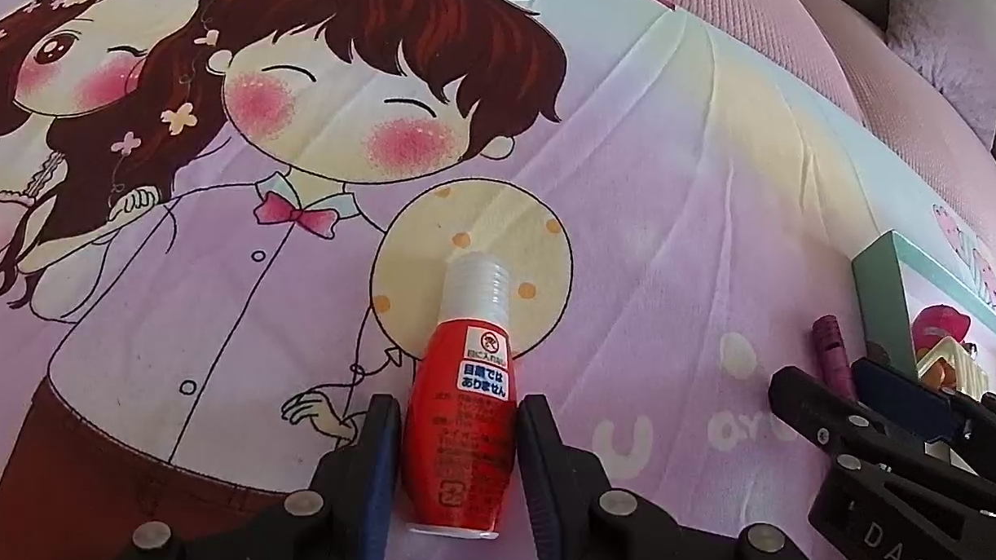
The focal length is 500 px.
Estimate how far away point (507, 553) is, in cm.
11.3
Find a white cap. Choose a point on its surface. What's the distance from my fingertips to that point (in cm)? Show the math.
Where the fingertips would meet: pixel (451, 413), depth ≈ 13.1 cm
White cap: pixel (475, 290), depth ≈ 13.5 cm
Ahead = object depth - fingertip depth = 13.5 - 13.1 = 0.4 cm
Right of the fingertips ≈ 0.6 cm
Down from the fingertips ≈ -3.3 cm
Total distance = √(ahead² + right² + down²) = √(0.4² + 0.6² + (-3.3)²) = 3.4 cm
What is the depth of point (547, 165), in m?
0.173
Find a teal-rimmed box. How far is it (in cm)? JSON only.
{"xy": [878, 268], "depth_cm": 17.8}
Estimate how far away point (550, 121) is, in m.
0.182
